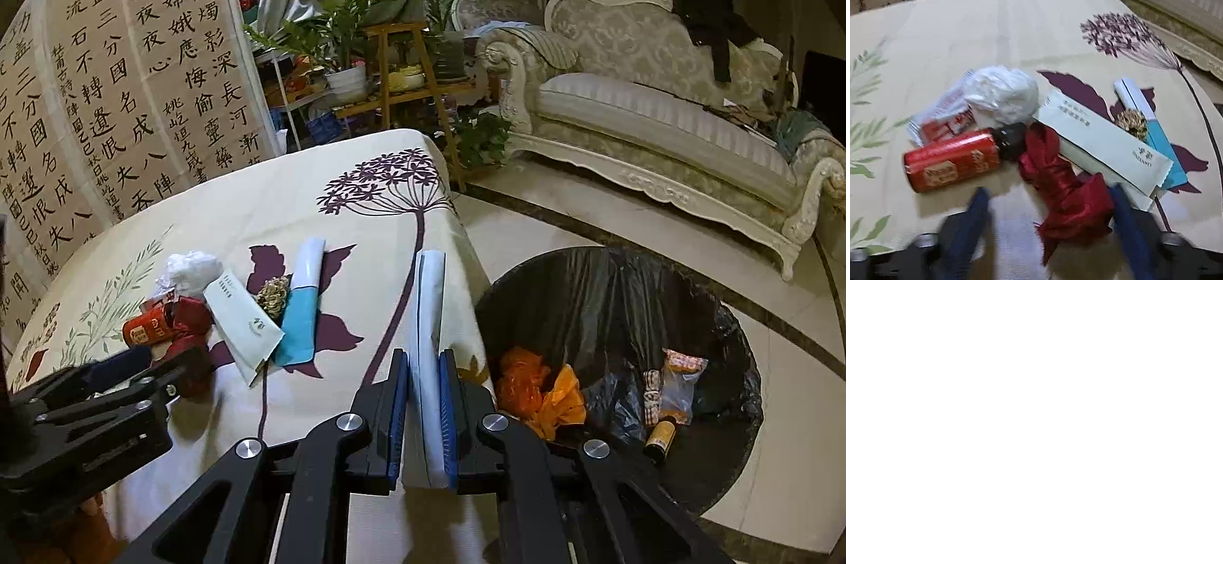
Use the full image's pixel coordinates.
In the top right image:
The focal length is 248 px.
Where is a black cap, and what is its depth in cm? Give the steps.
Position in the image: (1010, 142)
Edge pixels: (1006, 125), (1018, 157)
Size in pixels = √((1018 − 1006)² + (157 − 125)²) = 34 px
Physical size ≈ 1.9 cm
Depth = focal length × physical size ÷ size in pixels = 248 × 1.9 ÷ 34 = 13.9 cm
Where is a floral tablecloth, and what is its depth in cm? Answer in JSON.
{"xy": [932, 36], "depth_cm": 23.0}
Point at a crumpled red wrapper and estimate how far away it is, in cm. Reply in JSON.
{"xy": [1066, 182], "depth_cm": 11.9}
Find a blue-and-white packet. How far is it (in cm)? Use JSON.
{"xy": [1161, 141], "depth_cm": 15.7}
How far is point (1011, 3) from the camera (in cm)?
29.1
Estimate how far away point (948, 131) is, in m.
0.14
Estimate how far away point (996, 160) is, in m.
0.13
